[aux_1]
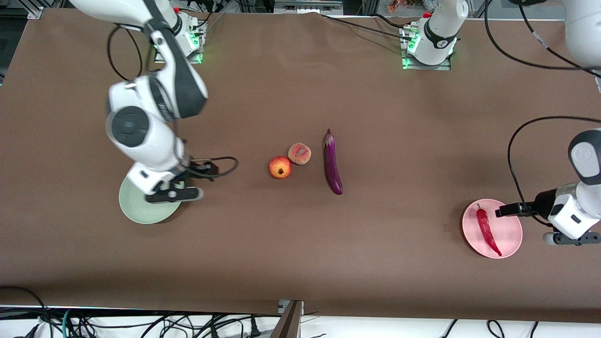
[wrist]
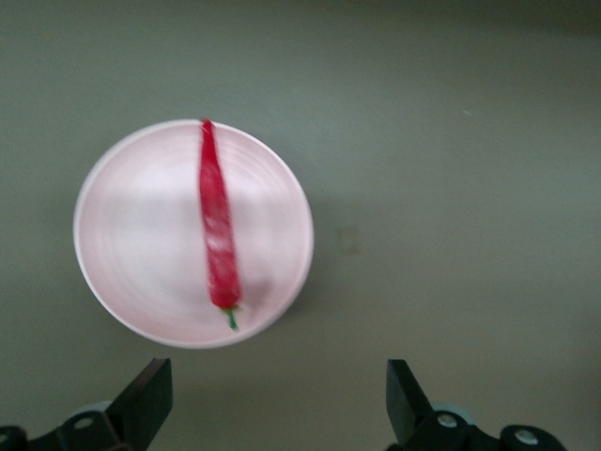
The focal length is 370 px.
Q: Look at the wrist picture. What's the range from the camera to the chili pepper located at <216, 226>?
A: 12.8 inches
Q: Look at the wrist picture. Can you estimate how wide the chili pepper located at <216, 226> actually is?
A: 1.0 inches
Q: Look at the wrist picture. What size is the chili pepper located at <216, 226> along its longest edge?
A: 7.2 inches
